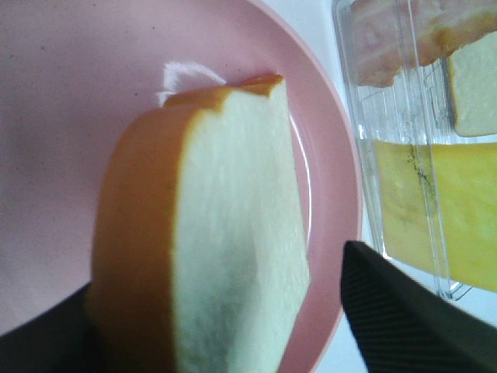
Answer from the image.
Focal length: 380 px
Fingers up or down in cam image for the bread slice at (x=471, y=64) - Up.
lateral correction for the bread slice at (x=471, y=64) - Right.
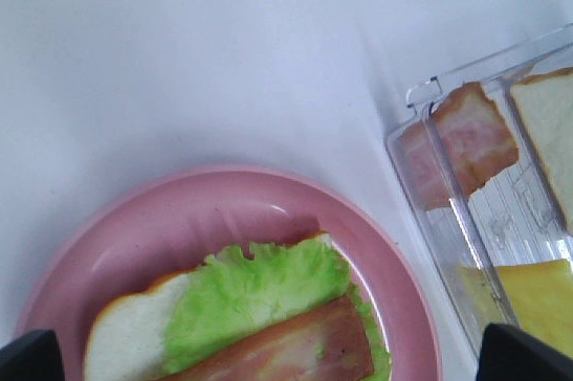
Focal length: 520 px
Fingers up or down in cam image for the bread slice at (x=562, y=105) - Up.
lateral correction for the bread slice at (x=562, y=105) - Right.
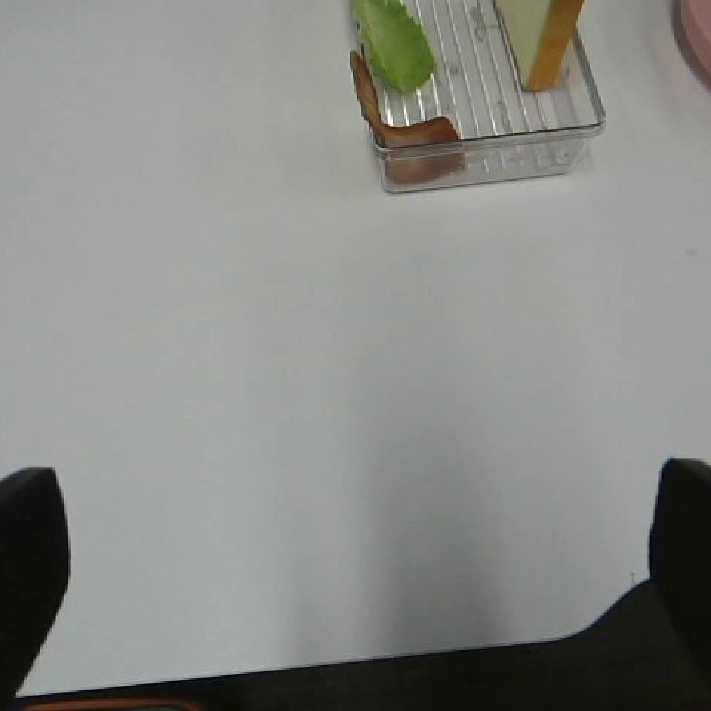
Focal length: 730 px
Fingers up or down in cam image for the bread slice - Up.
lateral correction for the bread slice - Right.
